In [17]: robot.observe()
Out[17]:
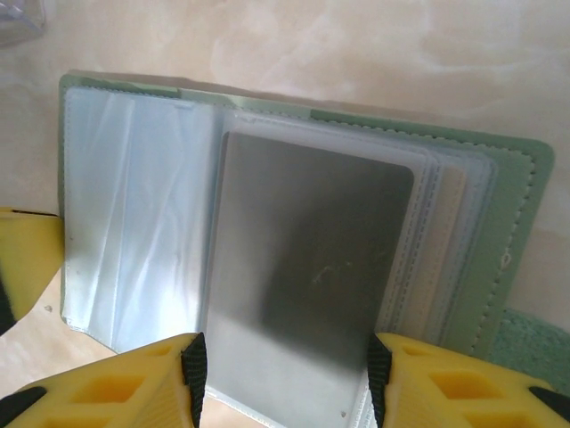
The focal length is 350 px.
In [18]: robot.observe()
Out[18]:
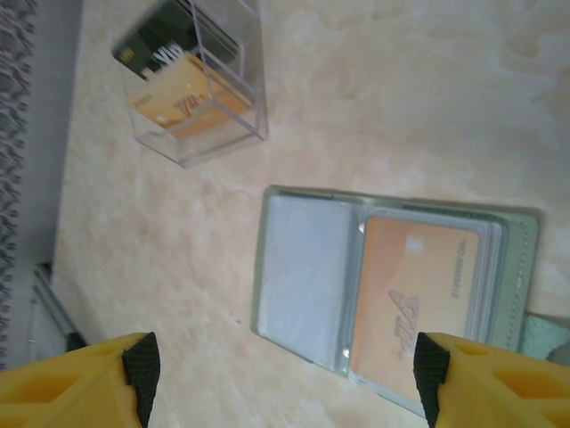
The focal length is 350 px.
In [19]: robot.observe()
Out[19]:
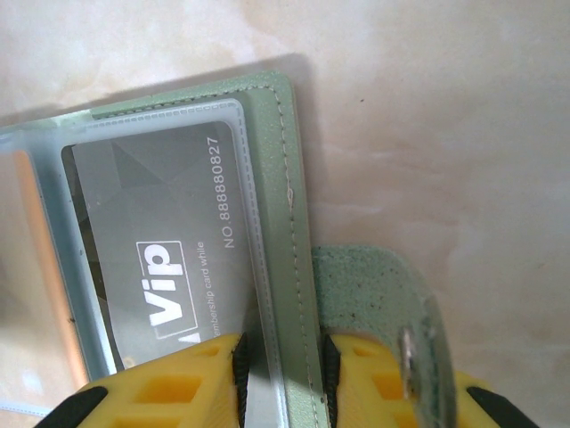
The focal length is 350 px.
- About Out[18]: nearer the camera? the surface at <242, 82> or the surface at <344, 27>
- The surface at <344, 27>.
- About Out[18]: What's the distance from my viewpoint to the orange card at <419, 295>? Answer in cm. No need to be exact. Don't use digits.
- Seventeen centimetres.
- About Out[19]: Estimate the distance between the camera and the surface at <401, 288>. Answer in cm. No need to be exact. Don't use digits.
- Eight centimetres.
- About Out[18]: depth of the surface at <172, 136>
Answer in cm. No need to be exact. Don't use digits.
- Thirty-three centimetres.
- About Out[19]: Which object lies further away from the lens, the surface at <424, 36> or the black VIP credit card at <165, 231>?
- The black VIP credit card at <165, 231>.
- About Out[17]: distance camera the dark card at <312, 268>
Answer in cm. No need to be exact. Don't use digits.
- Ten centimetres.
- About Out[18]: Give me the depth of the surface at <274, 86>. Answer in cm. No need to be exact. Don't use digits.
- Twenty-four centimetres.
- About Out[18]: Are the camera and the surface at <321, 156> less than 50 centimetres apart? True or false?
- True.
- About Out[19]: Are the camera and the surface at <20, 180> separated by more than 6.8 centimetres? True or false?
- True.
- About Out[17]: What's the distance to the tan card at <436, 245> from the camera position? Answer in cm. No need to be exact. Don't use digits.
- Nine centimetres.
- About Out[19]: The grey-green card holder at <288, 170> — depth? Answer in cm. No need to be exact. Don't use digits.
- Eight centimetres.
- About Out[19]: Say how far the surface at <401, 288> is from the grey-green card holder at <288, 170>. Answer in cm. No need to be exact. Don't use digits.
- Four centimetres.
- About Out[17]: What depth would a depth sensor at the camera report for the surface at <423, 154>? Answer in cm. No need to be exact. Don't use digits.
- Nine centimetres.
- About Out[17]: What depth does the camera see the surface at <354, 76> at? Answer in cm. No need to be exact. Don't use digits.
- Nine centimetres.
